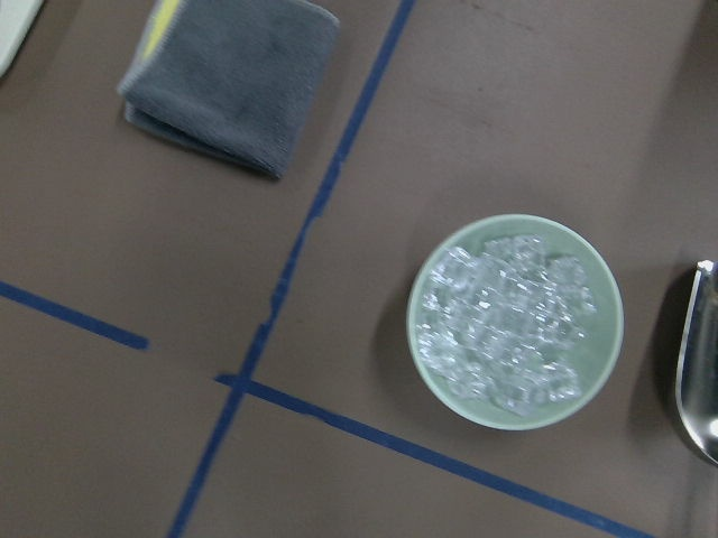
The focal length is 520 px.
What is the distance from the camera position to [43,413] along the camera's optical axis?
36.2 centimetres

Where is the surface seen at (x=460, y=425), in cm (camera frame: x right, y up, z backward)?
(7.2, -11.4, -37.5)

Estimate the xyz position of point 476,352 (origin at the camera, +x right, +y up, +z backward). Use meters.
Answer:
(0.077, -0.057, -0.345)

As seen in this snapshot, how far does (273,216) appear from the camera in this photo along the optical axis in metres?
0.38

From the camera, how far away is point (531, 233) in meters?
0.34

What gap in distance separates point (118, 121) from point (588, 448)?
416 millimetres

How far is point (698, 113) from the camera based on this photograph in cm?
39.4

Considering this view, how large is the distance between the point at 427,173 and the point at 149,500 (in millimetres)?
306

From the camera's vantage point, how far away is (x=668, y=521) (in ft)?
1.24

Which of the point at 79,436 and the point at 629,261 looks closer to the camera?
the point at 79,436

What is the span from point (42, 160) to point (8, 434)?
7.64 inches

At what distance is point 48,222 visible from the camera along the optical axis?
36.8 centimetres

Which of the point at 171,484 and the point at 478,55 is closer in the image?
the point at 171,484

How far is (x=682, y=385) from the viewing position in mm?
354

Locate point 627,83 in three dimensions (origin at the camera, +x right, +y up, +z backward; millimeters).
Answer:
(202, 139, -392)

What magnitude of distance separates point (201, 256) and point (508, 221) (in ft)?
0.70

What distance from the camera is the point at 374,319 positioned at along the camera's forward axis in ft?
1.23

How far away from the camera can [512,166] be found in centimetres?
38.5

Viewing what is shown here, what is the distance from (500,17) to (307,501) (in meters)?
0.38

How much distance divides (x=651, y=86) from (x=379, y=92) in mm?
207
